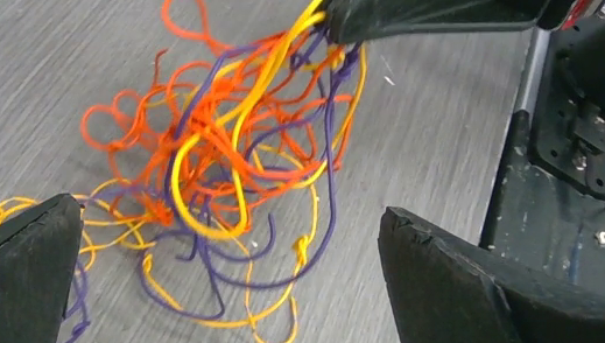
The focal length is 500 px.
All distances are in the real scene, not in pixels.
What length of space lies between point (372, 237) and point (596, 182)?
0.19 metres

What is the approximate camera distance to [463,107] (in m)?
0.38

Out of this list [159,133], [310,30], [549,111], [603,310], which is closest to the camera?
[603,310]

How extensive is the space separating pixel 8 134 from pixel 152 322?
12.2cm

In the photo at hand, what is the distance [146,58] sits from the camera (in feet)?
0.96

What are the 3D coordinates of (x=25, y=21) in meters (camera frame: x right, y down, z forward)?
(-0.160, -0.086, 0.269)

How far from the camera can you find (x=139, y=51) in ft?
0.96

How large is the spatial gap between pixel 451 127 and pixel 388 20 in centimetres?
22.2

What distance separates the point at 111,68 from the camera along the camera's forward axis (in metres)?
0.28

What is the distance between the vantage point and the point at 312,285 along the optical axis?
283mm

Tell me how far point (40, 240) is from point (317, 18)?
0.10m

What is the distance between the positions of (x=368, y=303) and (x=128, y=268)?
0.13 meters

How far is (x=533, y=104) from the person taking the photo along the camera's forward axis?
410 mm

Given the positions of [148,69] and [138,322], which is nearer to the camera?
[138,322]

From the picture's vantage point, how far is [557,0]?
0.18 meters

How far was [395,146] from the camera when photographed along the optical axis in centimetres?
34.2

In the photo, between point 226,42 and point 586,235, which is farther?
point 586,235

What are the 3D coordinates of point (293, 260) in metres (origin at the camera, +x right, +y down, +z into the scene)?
(-0.006, 0.049, 0.283)

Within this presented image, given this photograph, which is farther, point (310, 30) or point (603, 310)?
point (310, 30)

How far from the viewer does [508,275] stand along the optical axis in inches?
3.68

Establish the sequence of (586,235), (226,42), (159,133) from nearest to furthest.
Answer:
(159,133), (226,42), (586,235)

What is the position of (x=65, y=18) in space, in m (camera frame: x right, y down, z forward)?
(-0.140, -0.091, 0.280)
